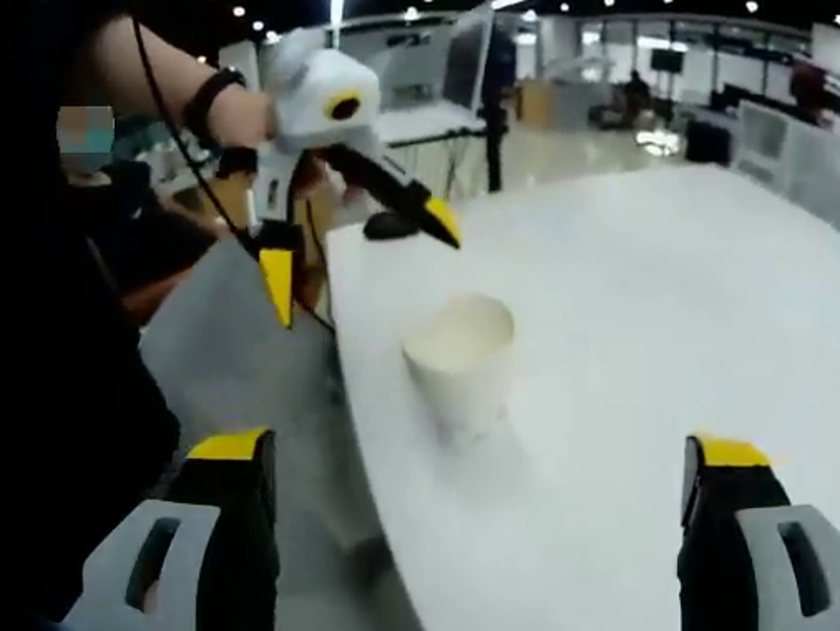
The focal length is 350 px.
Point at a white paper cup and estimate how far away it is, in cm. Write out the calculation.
Pixel: (455, 352)
Edge pixels: (422, 392), (512, 343)
Size in pixels = √((512 − 422)² + (392 − 343)²) = 102 px
Real size ≈ 6.2 cm
Depth = focal length × real size ÷ size in pixels = 350 × 6.2 ÷ 102 = 21.3 cm
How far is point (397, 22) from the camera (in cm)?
506.3
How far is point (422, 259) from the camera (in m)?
0.504
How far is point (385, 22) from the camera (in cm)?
501.0
